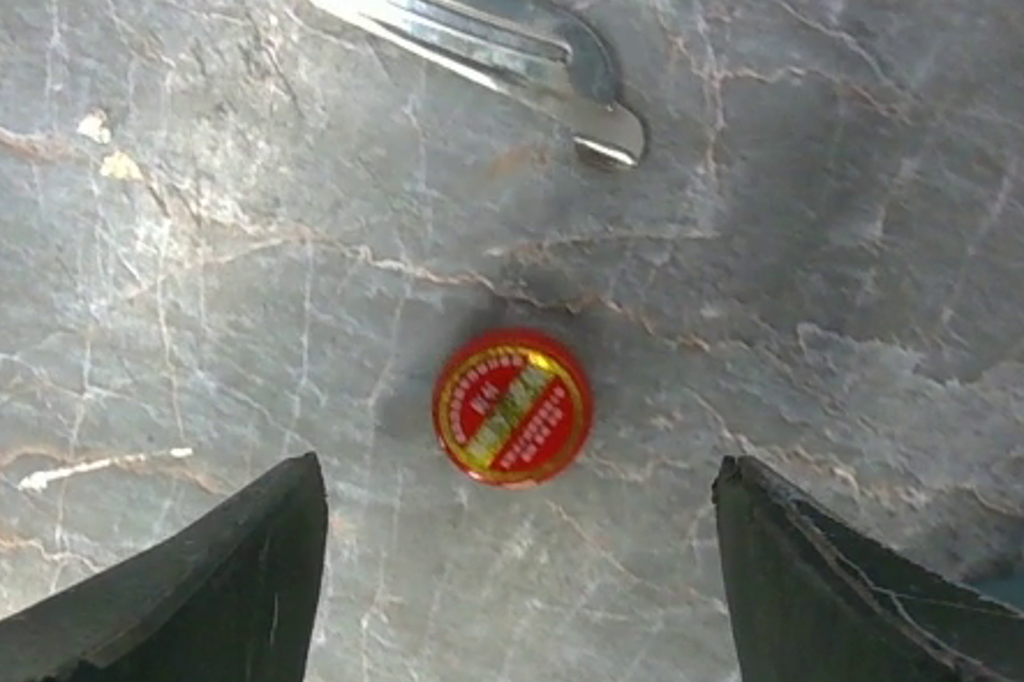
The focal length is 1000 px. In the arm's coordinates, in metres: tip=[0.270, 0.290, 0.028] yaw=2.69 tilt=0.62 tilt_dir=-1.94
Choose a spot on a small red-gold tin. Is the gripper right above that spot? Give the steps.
Small red-gold tin: pixel (509, 396)
Going straight down, the gripper lands at: (523, 448)
Error right in the image ≈ -0.002 m
Error up in the image ≈ 0.009 m
Image right, in the arm's axes = (cos(yaw), sin(yaw)) = (cos(2.69), sin(2.69)) = (-0.900, 0.436)
Image up, in the arm's axes = (-sin(yaw), cos(yaw)) = (-0.436, -0.900)
Move = error right × image right + error up × image up = -0.002 × (-0.900, 0.436) + 0.009 × (-0.436, -0.900) = (-0.002, -0.009) m
Goal = tip + move = (0.270, 0.290) + (-0.002, -0.009) = (0.268, 0.281) m
Length of the move = √((-0.002)² + (-0.009)²) = 0.009 m
Lined up (within 0.02 m)? 0.009 < 0.02, so yes
